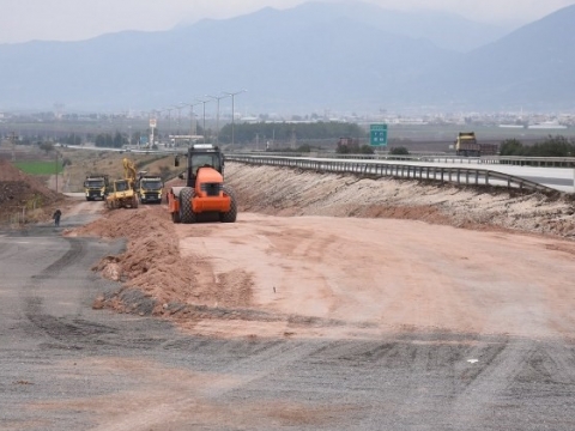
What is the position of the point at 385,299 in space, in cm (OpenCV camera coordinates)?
(185, 160, 2087)

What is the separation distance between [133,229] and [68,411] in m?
28.7

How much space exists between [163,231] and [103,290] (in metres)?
10.9

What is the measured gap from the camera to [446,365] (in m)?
15.1

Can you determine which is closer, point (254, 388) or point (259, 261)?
point (254, 388)

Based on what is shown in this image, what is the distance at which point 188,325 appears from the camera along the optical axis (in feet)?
60.4

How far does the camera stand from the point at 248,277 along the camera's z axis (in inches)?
905

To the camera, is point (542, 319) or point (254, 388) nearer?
point (254, 388)

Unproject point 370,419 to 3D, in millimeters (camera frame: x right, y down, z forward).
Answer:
(901, 2212, 11909)

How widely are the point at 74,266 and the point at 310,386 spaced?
15.4 metres

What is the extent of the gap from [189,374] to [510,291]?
10.0 m

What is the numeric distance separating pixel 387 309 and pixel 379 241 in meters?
12.2

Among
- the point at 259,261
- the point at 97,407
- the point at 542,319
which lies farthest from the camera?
the point at 259,261

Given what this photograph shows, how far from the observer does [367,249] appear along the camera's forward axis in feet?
95.0

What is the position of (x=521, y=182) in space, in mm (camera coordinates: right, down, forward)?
(9046, -1273, 42647)

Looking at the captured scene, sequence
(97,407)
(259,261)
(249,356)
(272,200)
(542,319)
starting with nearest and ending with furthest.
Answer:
1. (97,407)
2. (249,356)
3. (542,319)
4. (259,261)
5. (272,200)

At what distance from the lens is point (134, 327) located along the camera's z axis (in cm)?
1829

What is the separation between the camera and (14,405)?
12.3m

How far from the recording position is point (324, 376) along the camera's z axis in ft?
46.5

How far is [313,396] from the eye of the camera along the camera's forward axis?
13.0 m

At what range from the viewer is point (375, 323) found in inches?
723

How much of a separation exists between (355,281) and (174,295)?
4.30 metres

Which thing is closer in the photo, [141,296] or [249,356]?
[249,356]
